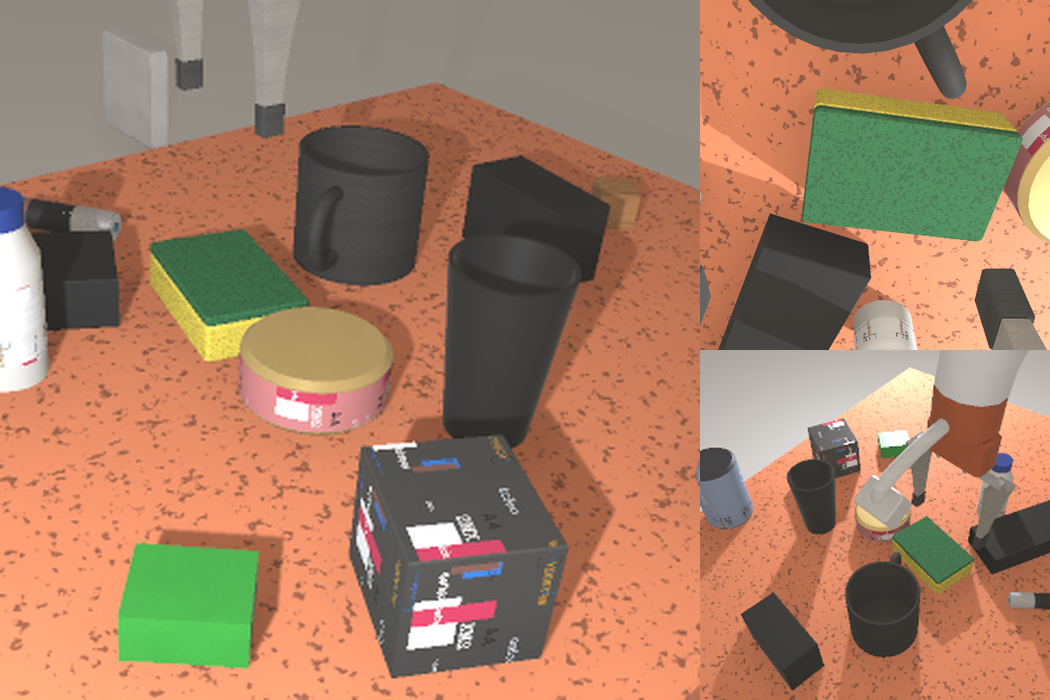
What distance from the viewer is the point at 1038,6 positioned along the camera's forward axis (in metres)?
0.211

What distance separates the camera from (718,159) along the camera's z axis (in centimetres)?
23.8

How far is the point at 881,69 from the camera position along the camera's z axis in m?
0.220

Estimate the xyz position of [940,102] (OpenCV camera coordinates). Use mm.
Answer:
(35, -38, 231)

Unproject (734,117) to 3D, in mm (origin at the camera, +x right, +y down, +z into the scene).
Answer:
(-76, -31, 226)

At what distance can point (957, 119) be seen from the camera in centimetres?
21.4

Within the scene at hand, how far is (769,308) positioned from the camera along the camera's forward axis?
10.03 inches

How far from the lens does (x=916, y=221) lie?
0.759ft

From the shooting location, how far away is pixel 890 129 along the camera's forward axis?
0.203 m

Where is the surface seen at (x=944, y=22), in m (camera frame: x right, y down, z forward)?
(0.021, -0.046, 0.133)

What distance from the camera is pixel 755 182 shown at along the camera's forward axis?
0.248m

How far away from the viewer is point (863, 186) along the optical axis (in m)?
0.218
